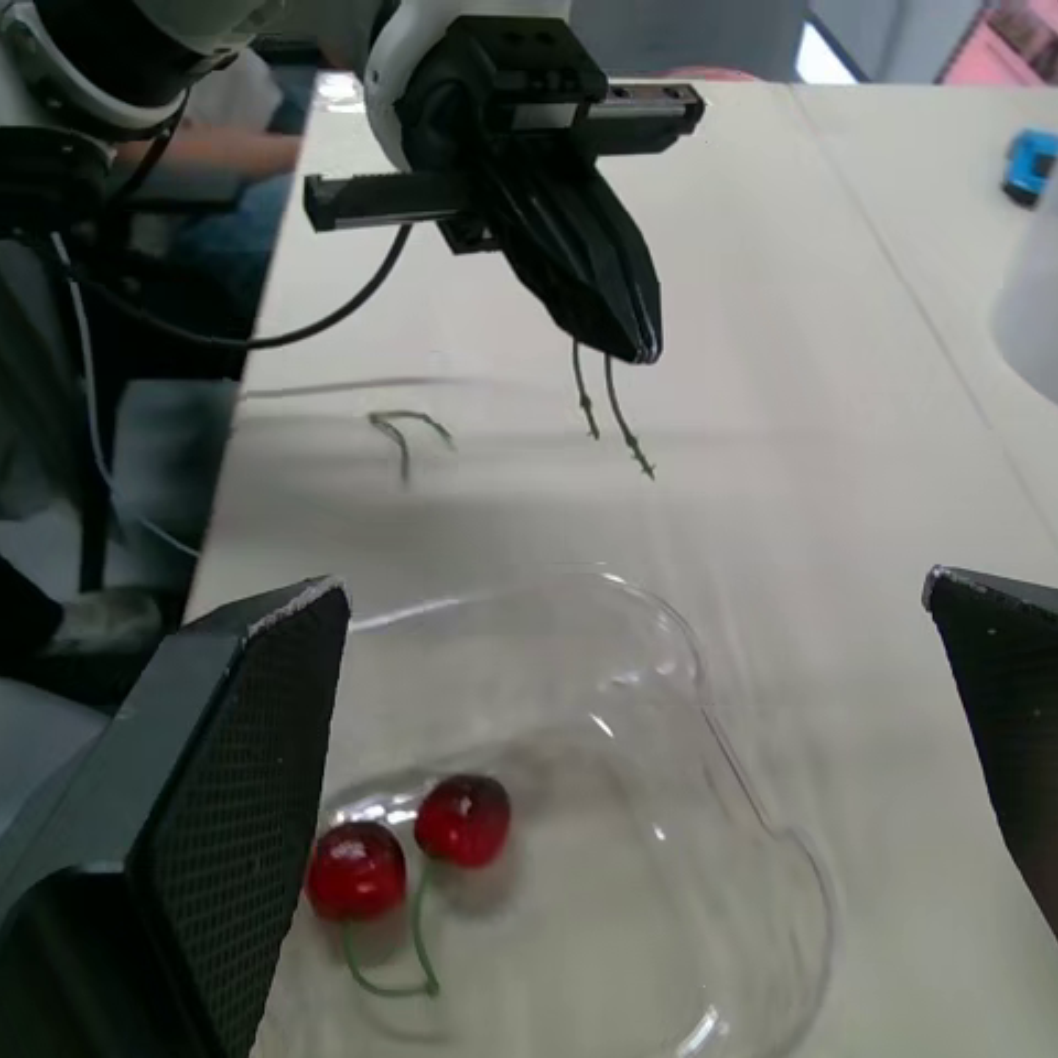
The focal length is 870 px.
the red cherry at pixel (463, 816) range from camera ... 277 mm
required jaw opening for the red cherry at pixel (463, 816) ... 29 mm
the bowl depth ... 281 mm
